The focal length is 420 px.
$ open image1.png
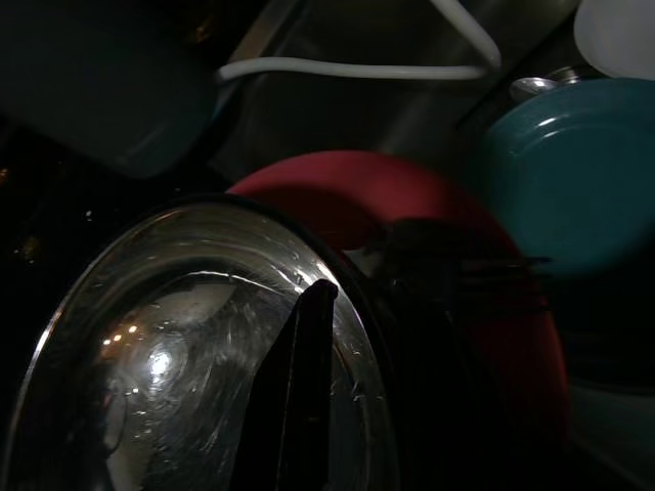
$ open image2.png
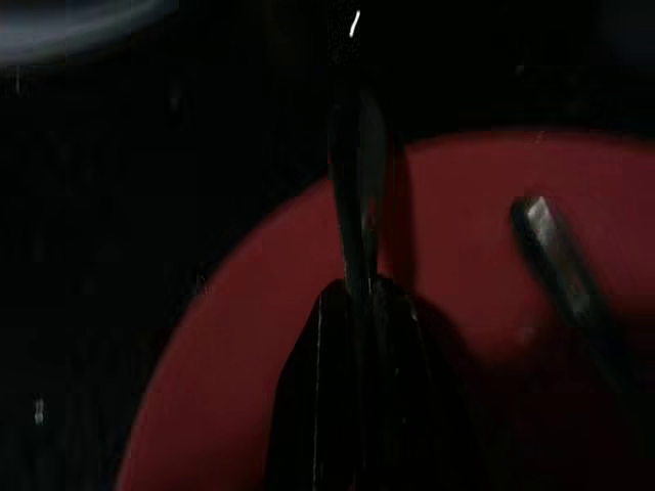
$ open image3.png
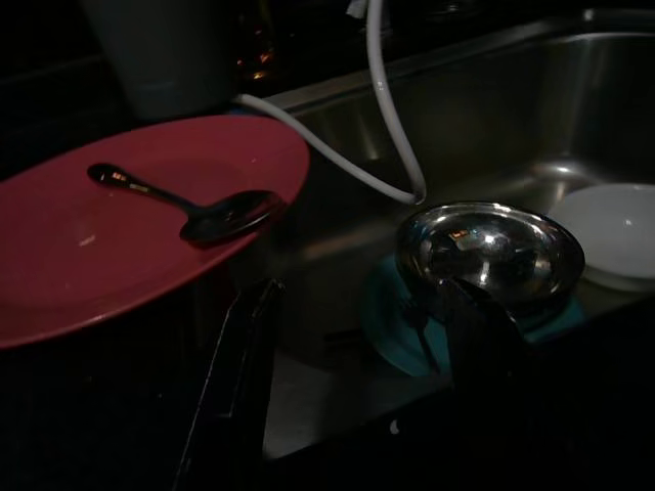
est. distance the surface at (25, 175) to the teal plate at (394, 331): 30.9 cm.
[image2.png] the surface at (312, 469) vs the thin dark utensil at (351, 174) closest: The surface at (312, 469).
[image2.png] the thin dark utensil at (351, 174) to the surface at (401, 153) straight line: 2.1 cm.
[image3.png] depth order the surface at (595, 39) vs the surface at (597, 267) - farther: The surface at (595, 39).
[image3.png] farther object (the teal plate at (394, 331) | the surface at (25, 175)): The teal plate at (394, 331).
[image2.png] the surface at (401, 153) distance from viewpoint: 12.5 cm.
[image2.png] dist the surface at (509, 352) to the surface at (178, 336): 9.4 cm.
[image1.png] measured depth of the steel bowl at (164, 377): 15.7 cm.
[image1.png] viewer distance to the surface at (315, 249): 12.0 cm.
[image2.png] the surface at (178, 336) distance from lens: 12.1 cm.
